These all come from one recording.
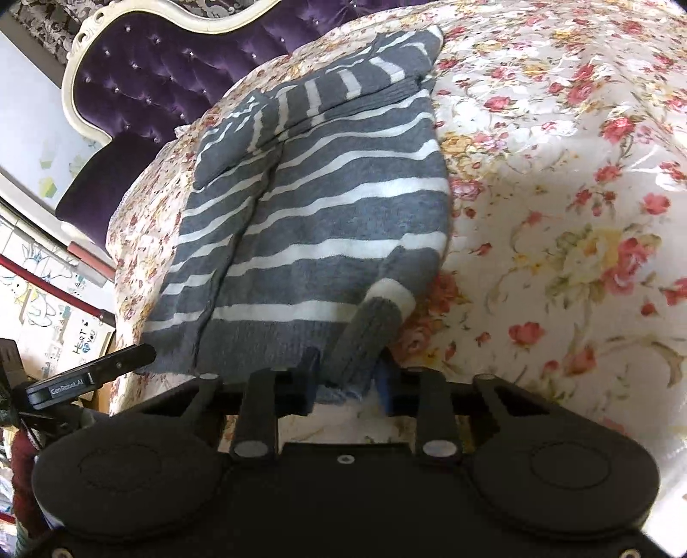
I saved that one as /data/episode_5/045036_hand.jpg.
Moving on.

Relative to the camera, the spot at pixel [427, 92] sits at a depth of twenty-four centimetres.
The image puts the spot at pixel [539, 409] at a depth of eight centimetres.
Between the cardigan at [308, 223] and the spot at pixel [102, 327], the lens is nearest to the cardigan at [308, 223].
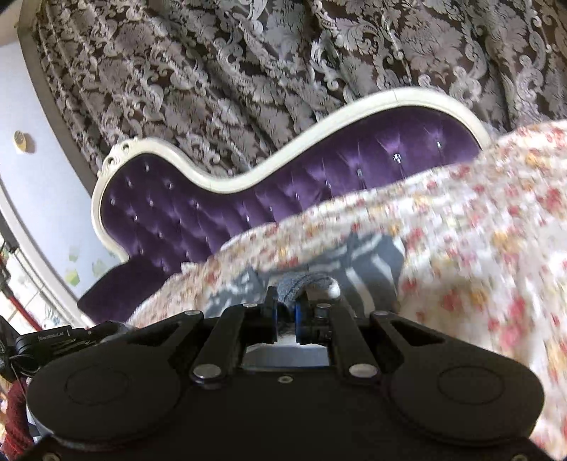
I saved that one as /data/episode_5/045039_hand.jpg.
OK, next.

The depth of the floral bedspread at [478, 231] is thirty centimetres.
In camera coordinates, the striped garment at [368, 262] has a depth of thirty-eight centimetres.
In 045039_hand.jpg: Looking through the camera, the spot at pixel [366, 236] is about forty-four centimetres away.
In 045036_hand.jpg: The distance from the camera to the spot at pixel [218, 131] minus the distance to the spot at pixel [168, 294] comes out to fourteen centimetres.
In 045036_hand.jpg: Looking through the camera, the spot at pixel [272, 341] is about twenty centimetres away.
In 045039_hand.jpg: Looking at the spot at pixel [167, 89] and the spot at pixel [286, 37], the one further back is the spot at pixel [167, 89].
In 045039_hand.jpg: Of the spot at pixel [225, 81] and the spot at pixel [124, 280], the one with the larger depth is the spot at pixel [124, 280].
